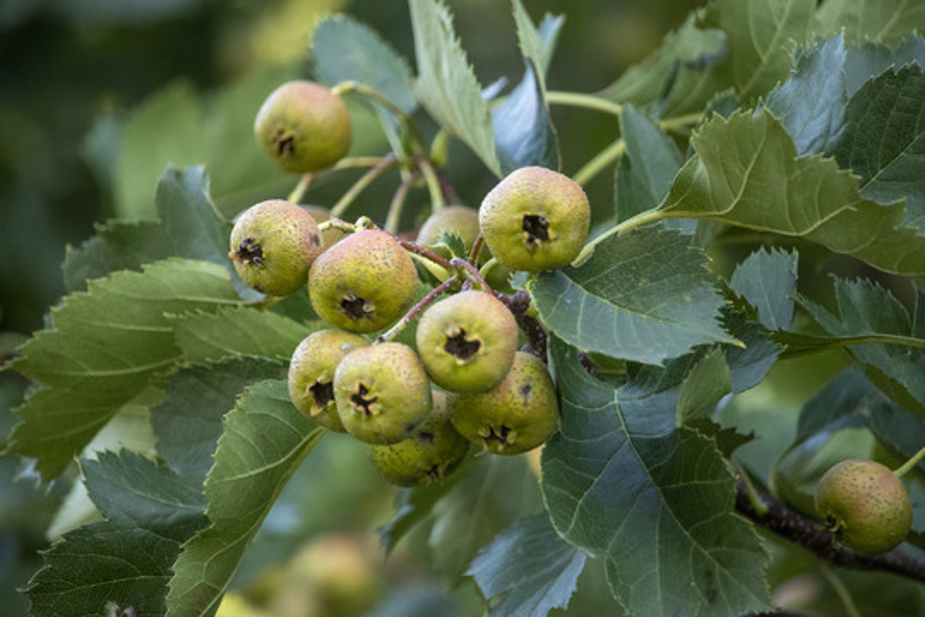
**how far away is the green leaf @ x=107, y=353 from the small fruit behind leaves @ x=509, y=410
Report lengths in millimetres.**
99 millimetres

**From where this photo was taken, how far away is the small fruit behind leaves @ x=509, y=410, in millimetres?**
254 millimetres

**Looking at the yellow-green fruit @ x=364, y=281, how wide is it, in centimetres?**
1.7 centimetres

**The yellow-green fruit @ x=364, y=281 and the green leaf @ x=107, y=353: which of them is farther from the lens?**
the green leaf

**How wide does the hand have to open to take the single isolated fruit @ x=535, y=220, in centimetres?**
1.7 centimetres

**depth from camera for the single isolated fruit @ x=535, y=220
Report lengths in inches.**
10.0 inches

